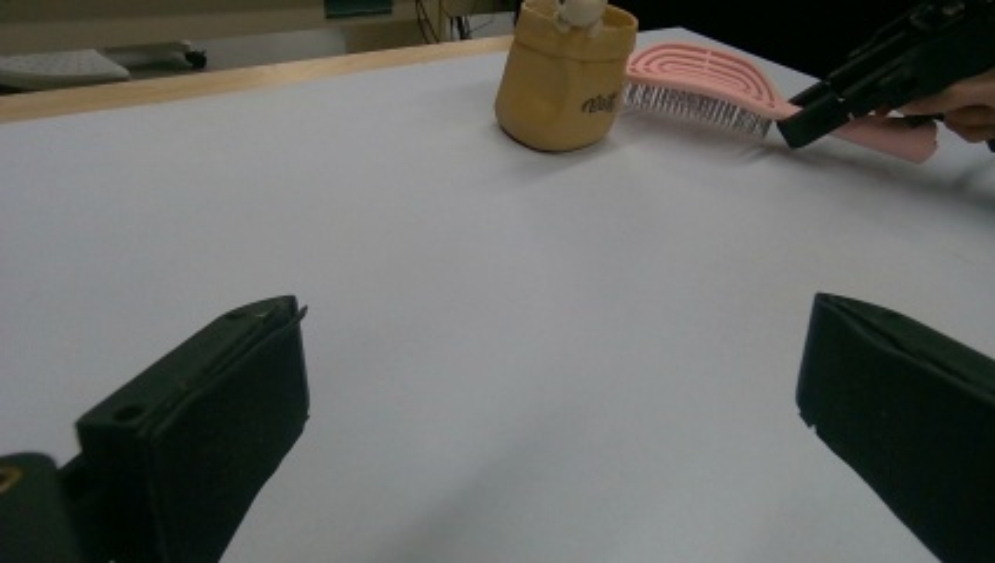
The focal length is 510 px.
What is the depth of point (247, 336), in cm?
7.3
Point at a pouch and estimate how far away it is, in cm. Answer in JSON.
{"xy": [564, 76], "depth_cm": 30.1}
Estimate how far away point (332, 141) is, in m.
0.310
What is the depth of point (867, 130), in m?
0.362
